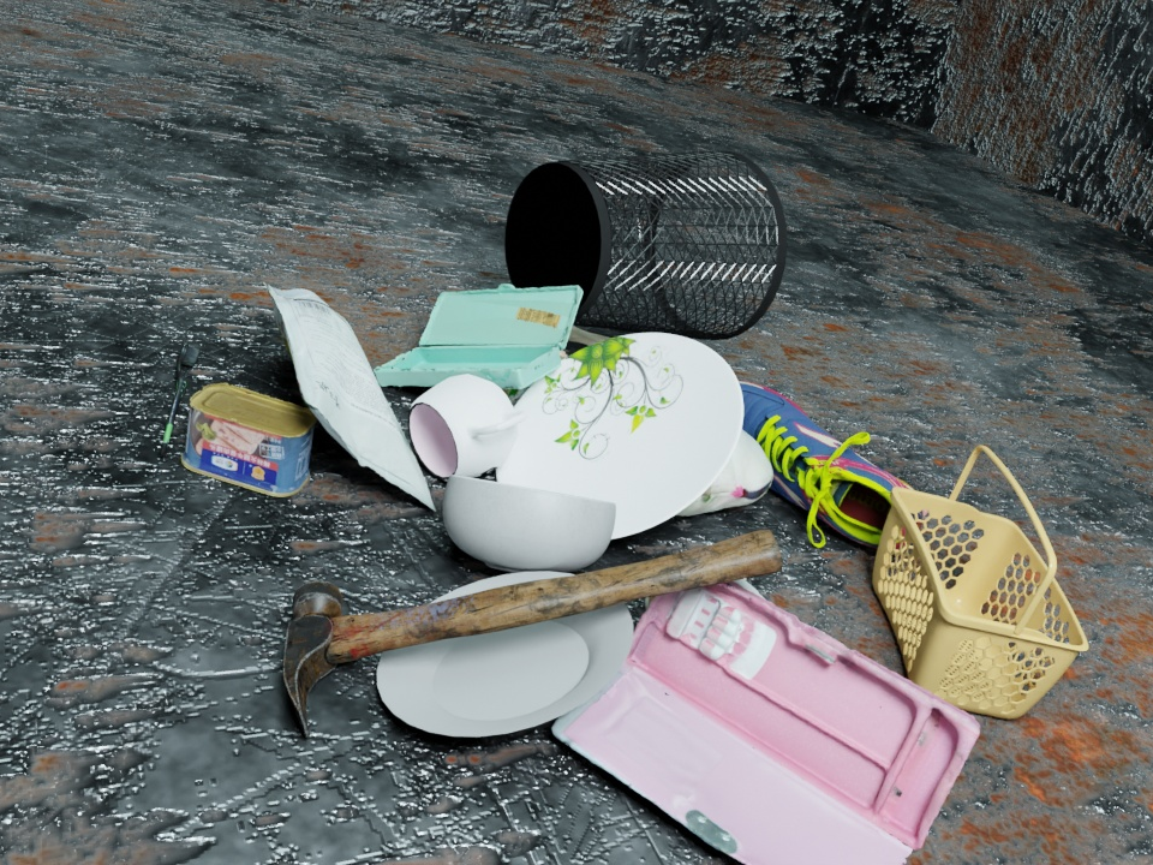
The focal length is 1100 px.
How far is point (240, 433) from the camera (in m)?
0.86
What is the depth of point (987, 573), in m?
0.84
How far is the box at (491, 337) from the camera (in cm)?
106.6
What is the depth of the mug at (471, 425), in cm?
95.1
